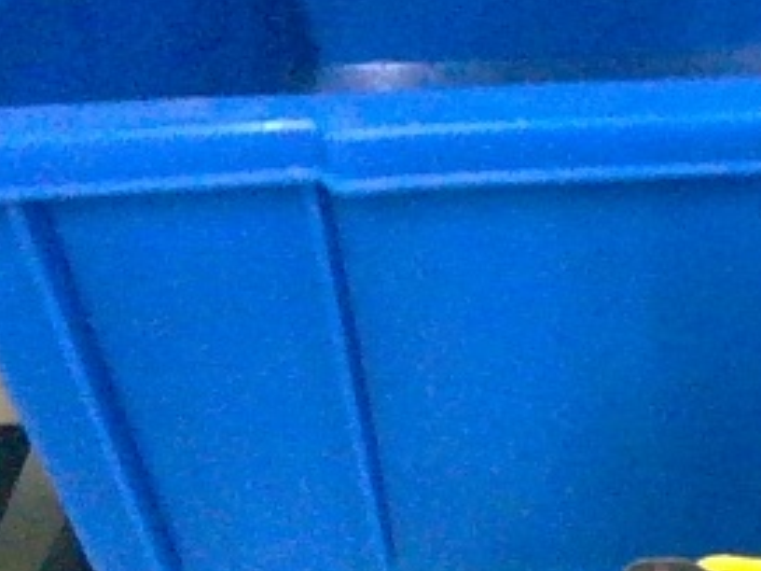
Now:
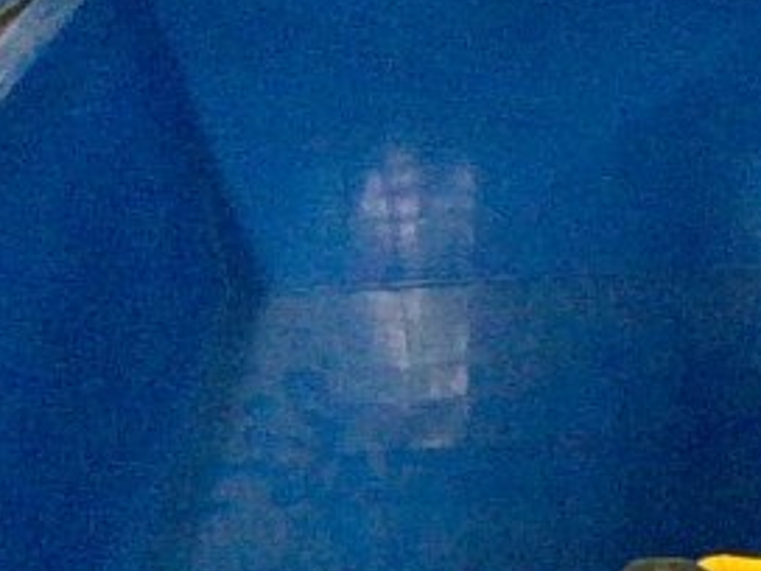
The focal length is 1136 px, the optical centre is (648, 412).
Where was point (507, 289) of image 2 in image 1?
[507, 65]
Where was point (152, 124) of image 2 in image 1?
out of view
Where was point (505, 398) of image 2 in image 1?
hidden
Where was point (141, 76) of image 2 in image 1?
out of view
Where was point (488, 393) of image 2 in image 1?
hidden
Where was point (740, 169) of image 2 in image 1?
out of view
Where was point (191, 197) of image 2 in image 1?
out of view
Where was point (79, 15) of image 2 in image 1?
out of view
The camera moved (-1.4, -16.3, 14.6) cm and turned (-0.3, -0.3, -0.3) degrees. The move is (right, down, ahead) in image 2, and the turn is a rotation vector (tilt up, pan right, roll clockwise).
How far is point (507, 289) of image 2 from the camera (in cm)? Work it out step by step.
In image 1: (507, 65)
Lens distortion: small
Corrected for the turn = (507, 65) rotated by (0.3, 0.3, 0.3) degrees = (515, 58)
Disparity in y = 58 - 289 = -231 px
Pixels from centre = 58 - 412 = -354 px
Depth = (focal length * move down - pixels from centre * move ahead) / disparity = (1136 * (-16.3) - (-354) * 14.6) / (-231) = (-18516.8 - (-5168.4)) / (-231) = -13348.4 / (-231) = 57.8 cm
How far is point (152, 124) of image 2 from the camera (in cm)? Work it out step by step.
In image 1: out of view, so can't triangulate
Estimated depth ≈ 46.7 cm
